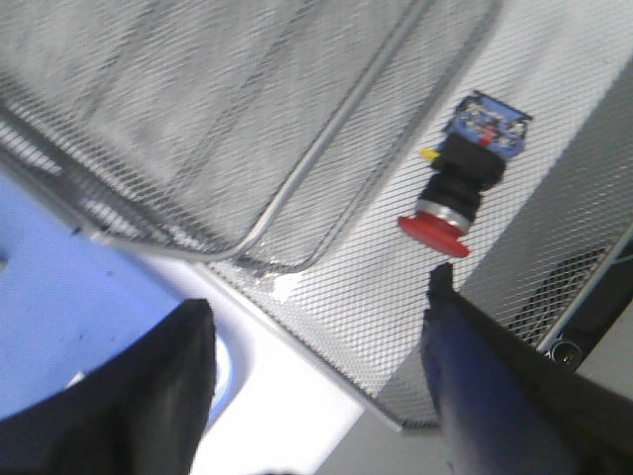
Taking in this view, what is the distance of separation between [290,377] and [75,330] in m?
0.171

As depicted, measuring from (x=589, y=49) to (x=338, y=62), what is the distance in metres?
0.180

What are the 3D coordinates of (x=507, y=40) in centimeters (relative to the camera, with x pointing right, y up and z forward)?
(14.0, 12.9, 35.9)

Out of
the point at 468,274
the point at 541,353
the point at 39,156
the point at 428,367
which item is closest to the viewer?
the point at 541,353

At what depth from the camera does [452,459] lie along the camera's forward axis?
100mm

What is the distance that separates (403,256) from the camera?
1.193 ft

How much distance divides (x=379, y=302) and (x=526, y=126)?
18.0 centimetres

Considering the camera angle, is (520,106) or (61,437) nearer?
(61,437)

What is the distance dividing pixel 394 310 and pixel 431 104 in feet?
0.514

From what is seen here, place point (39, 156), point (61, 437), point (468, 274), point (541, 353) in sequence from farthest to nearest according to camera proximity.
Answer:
point (468, 274) > point (39, 156) > point (541, 353) > point (61, 437)

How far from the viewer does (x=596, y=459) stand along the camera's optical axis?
58mm

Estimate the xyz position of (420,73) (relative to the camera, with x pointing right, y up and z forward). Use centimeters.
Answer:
(7.8, 10.7, 36.7)

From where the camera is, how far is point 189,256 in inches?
9.03

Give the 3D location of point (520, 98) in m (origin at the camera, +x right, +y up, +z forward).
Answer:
(0.148, 0.085, 0.356)

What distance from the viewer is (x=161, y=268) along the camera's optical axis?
37.8 centimetres

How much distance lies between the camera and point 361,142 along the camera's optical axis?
14.61 inches

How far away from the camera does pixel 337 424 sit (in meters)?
0.362

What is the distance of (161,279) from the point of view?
375 millimetres

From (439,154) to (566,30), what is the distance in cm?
19.3

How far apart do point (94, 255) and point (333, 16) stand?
260 millimetres

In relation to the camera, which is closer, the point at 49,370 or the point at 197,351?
the point at 197,351

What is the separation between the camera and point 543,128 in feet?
1.158
